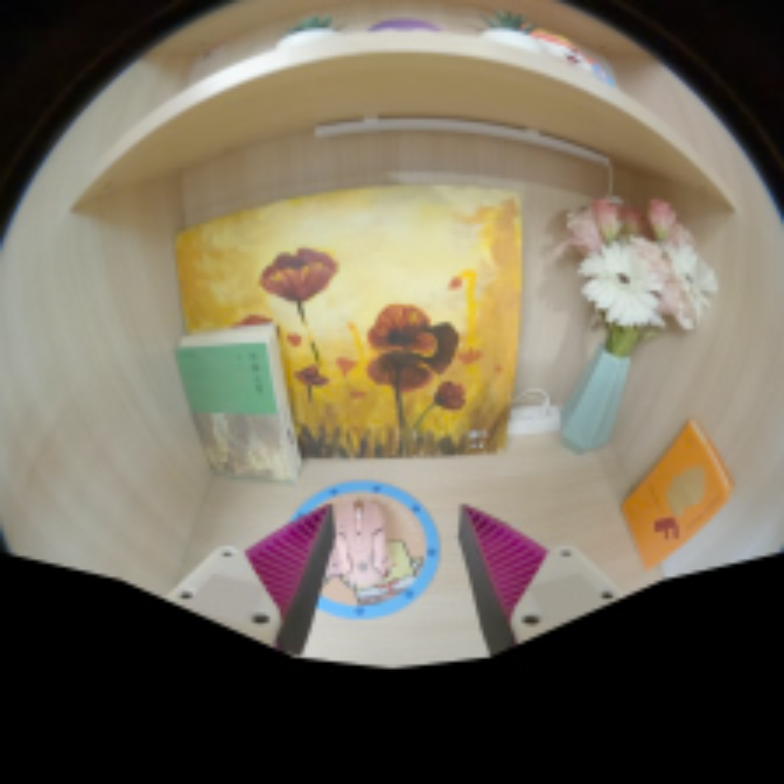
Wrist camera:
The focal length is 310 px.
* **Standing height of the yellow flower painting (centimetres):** 38.4
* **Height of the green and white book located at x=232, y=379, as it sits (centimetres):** 23.4
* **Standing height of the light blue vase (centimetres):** 19.2
